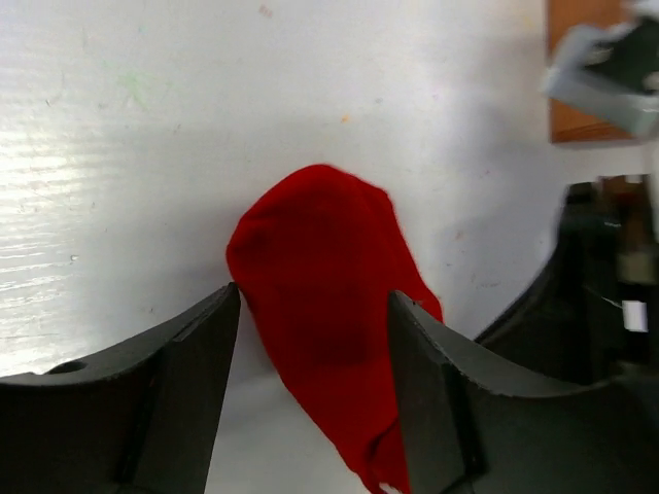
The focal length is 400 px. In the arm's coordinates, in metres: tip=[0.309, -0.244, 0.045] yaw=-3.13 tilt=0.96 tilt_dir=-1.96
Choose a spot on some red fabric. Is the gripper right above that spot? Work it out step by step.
Red fabric: at (316, 252)
Spot straight below the gripper: (282, 288)
Error right in the image ≈ 0.015 m
Error up in the image ≈ 0.015 m
Image right, in the arm's axes = (cos(yaw), sin(yaw)) = (cos(-3.13), sin(-3.13)) = (-1.000, -0.012)
Image up, in the arm's axes = (-sin(yaw), cos(yaw)) = (0.012, -1.000)
Move = error right * image right + error up * image up = 0.015 * (-1.000, -0.012) + 0.015 * (0.012, -1.000) = (-0.015, -0.015) m
New position = tip + move = (0.309, -0.244) + (-0.015, -0.015) = (0.294, -0.259) m
Length of the move = sqrt((-0.015)^2 + (-0.015)^2) = 0.021 m
Lined up (within 0.02 m)? 0.021 >= 0.02, so no
